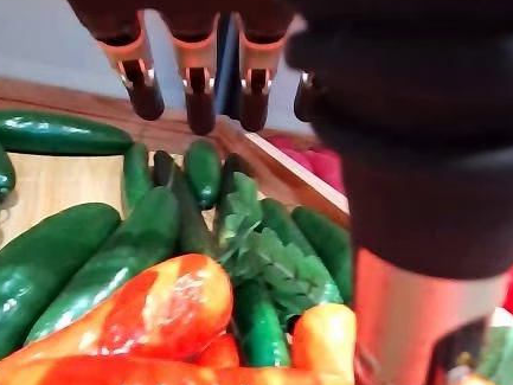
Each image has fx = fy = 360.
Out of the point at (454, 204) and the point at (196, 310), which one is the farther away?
The point at (196, 310).
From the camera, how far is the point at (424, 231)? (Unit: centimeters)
Approx. 6.3 centimetres.
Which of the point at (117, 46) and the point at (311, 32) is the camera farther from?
The point at (117, 46).
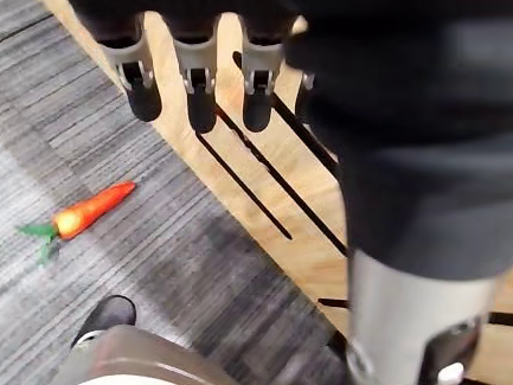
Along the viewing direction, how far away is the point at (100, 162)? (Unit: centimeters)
Approx. 64.0 centimetres.
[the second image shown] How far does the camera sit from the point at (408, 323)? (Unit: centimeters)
Approx. 10.4 centimetres.
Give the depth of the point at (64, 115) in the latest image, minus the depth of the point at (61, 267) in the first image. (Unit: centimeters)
44.2 centimetres.
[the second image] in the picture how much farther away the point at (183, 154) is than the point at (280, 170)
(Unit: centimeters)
Approx. 23.0 centimetres.
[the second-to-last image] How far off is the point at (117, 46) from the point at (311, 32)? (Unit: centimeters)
Approx. 8.6 centimetres.
